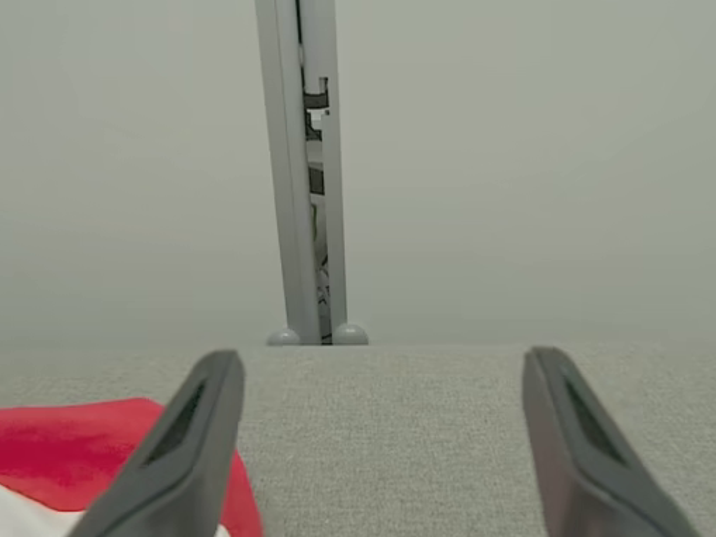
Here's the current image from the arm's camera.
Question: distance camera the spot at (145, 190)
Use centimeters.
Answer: 67.5 cm

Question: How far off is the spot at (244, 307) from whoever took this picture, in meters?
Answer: 0.721 m

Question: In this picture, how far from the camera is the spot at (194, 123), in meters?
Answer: 0.649 m

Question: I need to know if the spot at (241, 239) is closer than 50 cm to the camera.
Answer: No

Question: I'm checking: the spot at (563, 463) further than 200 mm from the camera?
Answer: No

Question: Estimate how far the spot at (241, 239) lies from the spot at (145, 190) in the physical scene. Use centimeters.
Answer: 10.3 cm

